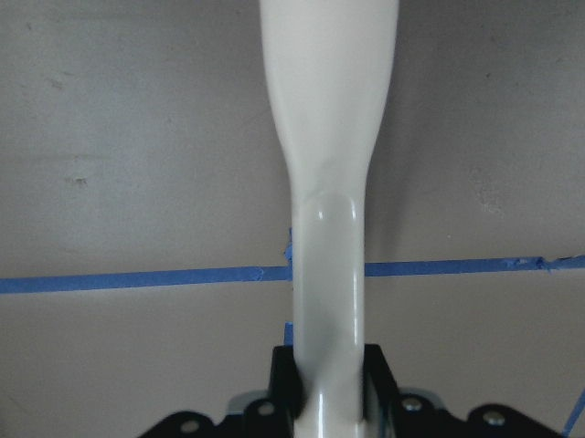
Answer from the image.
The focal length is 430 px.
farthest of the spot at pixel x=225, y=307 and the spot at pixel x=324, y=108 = spot at pixel x=225, y=307
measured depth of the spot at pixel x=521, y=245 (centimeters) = 25.0
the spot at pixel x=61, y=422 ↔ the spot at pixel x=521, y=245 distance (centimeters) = 30.7
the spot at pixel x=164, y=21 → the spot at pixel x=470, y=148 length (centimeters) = 15.6
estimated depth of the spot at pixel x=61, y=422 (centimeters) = 27.2
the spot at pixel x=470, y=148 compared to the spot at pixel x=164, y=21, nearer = spot at pixel x=164, y=21
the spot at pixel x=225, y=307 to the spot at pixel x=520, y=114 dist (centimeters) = 18.8
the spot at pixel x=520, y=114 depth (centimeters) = 21.2
